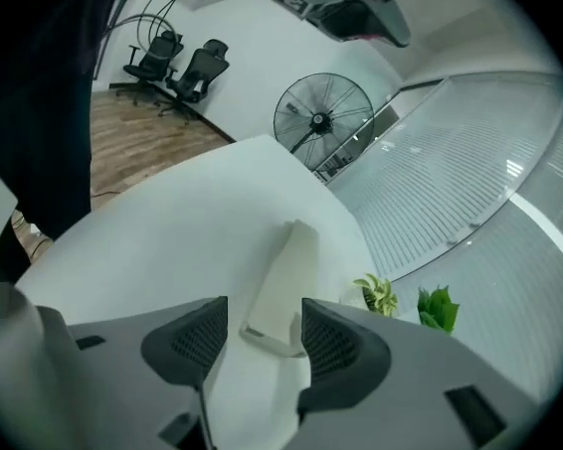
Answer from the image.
How far from the camera would you say the spot at (202,143) is?
About 175.0 centimeters.
Is the spot at (304,108) further back in the scene than the spot at (202,147)? Answer yes or no.
no
Find the depth of the spot at (189,140).
It's roughly 161.3 centimeters from the lens.
Distance from camera: which is greater, the spot at (320,198) or the spot at (298,213)?
The spot at (320,198) is more distant.
Depth to the spot at (331,261), please.
The depth is 32.8 centimeters.
Length of the straight line joining the spot at (320,198) and the spot at (304,108)?
Approximately 93.2 centimeters.
How far is the spot at (202,143) away from the spot at (189,140)?
Around 18.5 centimeters, point to point.
Could you tell me how far apart the spot at (202,147) and the spot at (298,213) really are?
Straight line: 200.1 centimeters.
